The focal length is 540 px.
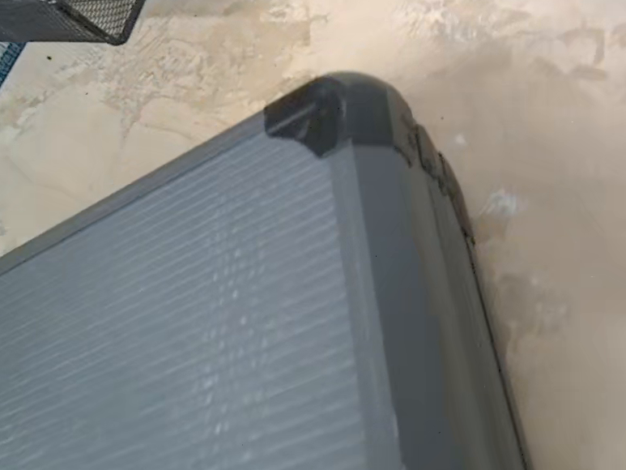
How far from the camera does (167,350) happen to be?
213mm

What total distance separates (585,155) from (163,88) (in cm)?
36.2

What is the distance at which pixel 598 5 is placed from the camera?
0.885ft

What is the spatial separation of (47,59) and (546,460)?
610 mm

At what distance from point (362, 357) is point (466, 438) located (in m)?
0.037

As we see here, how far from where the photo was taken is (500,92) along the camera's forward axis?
287mm

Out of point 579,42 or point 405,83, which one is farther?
point 405,83

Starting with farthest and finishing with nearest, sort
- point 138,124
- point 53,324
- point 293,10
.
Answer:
point 138,124
point 293,10
point 53,324

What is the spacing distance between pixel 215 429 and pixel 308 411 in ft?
0.115

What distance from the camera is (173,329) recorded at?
216 millimetres

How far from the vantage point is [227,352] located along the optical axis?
7.73 inches

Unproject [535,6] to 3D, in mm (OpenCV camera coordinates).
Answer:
(128, -123, 294)

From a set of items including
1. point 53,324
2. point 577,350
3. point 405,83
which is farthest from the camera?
point 405,83

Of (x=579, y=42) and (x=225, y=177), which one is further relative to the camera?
(x=579, y=42)

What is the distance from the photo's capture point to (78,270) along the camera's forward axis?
26.4 cm

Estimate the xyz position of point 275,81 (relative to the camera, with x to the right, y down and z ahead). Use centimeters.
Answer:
(-2.3, -10.5, 41.4)

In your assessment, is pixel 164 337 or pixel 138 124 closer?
pixel 164 337

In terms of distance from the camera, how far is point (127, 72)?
1.764 ft

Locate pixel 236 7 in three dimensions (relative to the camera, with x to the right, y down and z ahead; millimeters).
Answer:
(-58, -176, 477)

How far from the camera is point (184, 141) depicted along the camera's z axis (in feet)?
1.474

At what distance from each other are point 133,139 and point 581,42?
0.359m

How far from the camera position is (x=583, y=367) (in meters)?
0.211

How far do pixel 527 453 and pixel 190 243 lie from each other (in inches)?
6.17
